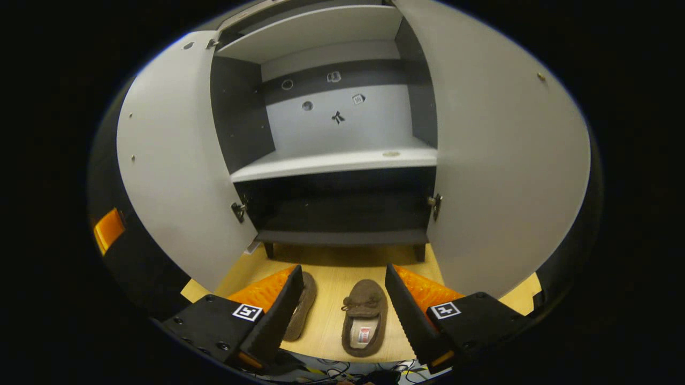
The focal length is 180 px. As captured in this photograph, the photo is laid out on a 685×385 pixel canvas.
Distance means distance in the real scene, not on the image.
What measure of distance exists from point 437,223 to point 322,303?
1.045ft

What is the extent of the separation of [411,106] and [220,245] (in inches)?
25.85

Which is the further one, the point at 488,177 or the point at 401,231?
the point at 401,231

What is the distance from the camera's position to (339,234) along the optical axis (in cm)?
38.9

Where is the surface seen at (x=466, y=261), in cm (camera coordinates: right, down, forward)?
(16.5, 9.9, 16.8)

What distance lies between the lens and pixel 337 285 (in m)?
0.37

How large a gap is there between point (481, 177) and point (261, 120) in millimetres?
611

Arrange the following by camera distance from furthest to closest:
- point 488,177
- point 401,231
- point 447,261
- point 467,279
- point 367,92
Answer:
1. point 367,92
2. point 401,231
3. point 447,261
4. point 467,279
5. point 488,177

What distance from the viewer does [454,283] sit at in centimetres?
18.7

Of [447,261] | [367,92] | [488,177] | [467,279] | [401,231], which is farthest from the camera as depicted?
[367,92]

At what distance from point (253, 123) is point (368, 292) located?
60.5 cm

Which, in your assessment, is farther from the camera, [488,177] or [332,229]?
[332,229]

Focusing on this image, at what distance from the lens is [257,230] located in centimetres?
41.7

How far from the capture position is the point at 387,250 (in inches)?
17.93

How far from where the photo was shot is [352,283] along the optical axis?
36.7 centimetres

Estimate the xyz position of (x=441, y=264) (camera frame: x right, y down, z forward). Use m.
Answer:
(0.176, 0.139, 0.247)

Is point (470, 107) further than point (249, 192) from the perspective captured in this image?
No

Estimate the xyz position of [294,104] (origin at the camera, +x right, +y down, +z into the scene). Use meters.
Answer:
(-0.167, -0.354, 0.484)

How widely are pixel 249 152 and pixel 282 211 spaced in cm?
23.2

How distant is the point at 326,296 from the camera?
0.34 metres

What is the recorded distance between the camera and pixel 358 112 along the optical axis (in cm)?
47.8

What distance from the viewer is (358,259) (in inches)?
17.32

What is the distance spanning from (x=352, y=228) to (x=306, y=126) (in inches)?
15.83
